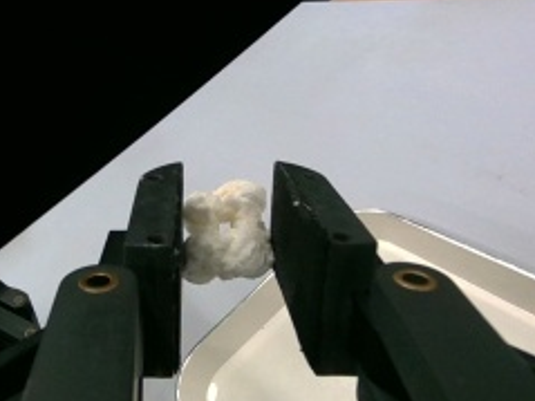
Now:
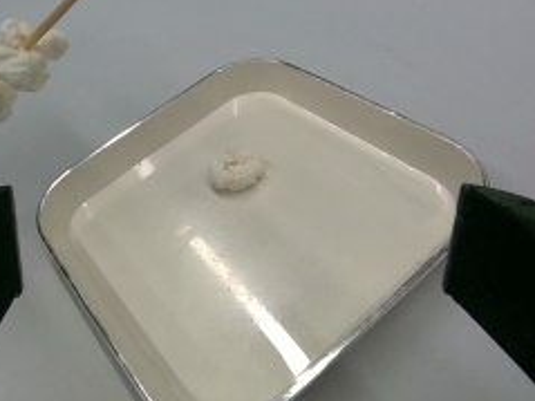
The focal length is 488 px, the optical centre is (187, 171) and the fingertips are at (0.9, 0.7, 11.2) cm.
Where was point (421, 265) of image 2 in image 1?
out of view
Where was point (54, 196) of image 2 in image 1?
[188, 375]
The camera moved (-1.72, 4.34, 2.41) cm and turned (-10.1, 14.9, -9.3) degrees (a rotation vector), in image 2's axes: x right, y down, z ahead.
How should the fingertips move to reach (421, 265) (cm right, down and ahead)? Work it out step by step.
Same point in image 1: out of view, so can't triangulate
Depth ~ 15.8 cm
Right of the camera = (x - centre x) * depth / focal length = (421 - 187) * 15.8 / 488 = 7.6 cm
Down from the camera = (y - centre y) * depth / focal length = (265 - 171) * 15.8 / 488 = 3.0 cm
From the fingertips = (right, down, depth) - fingertips = (7.6, 3.0, 15.8) - (0.9, 0.7, 11.2) = (6.7, 2.3, 4.6) cm
Would the fingertips close on that exact spot? no
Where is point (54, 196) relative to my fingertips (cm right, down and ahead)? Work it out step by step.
Same point in image 1: (188, 375)
Lens distortion: small
Without the rotation = (188, 375) rotated by (10.1, -14.9, 9.3) degrees = (36, 273)
Shift in y = 273 - 196 = 77 px
Pixels from centre = 273 - 171 = 102 px
Depth = (focal length * move down - pixels from centre * move ahead) / shift = (488 * 4.34 - 102 * 2.41) / 77 = (2117.92 - 245.82) / 77 = 1872.1 / 77 = 24.3 cm
Right of the camera = (x - centre x) * depth / focal length = (54 - 187) * 24.3 / 488 = -6.6 cm
Down from the camera = (y - centre y) * depth / focal length = (196 - 171) * 24.3 / 488 = 1.2 cm
From the fingertips = (right, down, depth) - fingertips = (-6.6, 1.2, 24.3) - (0.9, 0.7, 11.2) = (-7.5, 0.5, 13.1) cm
Would the fingertips close on that exact spot? no
